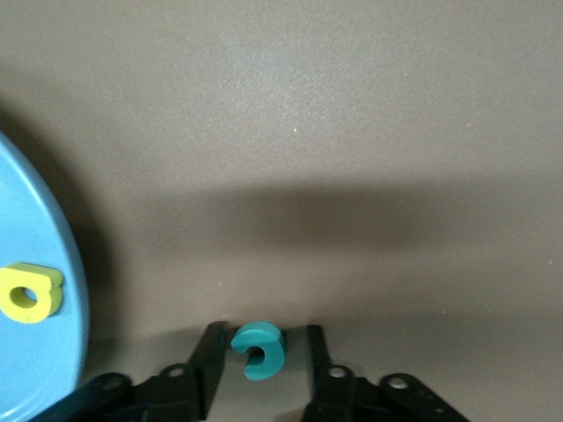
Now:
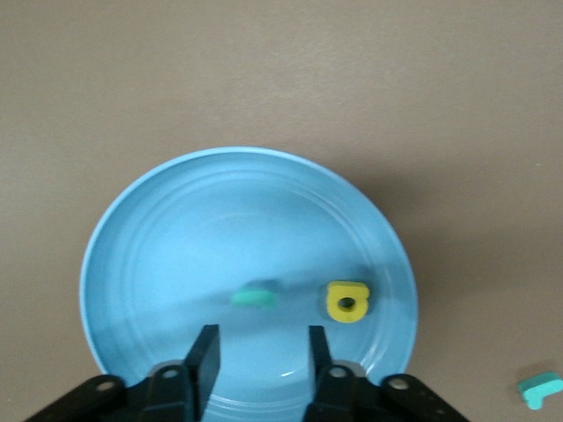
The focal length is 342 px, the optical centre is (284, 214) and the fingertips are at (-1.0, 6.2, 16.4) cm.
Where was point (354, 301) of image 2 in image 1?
[33, 293]
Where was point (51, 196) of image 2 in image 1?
out of view
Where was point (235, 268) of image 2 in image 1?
out of view
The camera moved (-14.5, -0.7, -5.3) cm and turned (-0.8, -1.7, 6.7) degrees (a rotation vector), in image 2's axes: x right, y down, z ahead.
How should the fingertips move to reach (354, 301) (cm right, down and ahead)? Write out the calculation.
Same point in image 1: (33, 293)
Lens distortion: small
With the camera's turn undone = (33, 293) rotated by (0.8, 1.7, -6.7) degrees = (59, 314)
Disparity in x = 59 − 354 = -295 px
Pixels from centre = 59 − 284 = -225 px
Depth = (focal length × move right − pixels from centre × move ahead) / disparity = (342 × (-14.5) − (-225) × (-5.3)) / (-295) = (-4959 − 1192.5) / (-295) = -6151.5 / (-295) = 20.9 cm
Right of the camera = (x − centre x) × depth / focal length = (354 − 284) × 20.9 / 342 = 4.3 cm
Down from the camera = (y − centre y) × depth / focal length = (301 − 214) × 20.9 / 342 = 5.3 cm
From the fingertips = (right, down, depth) − fingertips = (4.3, 5.3, 20.9) − (-1.0, 6.2, 16.4) = (5.3, -0.9, 4.5) cm
Between the fingers? no
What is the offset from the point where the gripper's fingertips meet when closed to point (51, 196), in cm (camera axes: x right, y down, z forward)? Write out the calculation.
Same point in image 1: out of view, so can't triangulate
Depth ≈ 21.9 cm
Right of the camera ≈ -15.1 cm
Down from the camera ≈ -1.2 cm
From the fingertips = (right, down, depth) − fingertips = (-15.1, -1.2, 21.9) − (-1.0, 6.2, 16.4) = (-14.1, -7.4, 5.5) cm
Between the fingers? no
